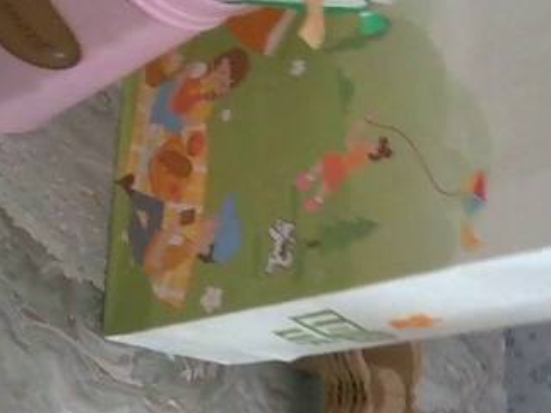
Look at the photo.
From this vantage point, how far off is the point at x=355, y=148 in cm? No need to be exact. 31
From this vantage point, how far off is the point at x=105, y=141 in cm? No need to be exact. 41
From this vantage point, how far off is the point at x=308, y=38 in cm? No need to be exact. 23
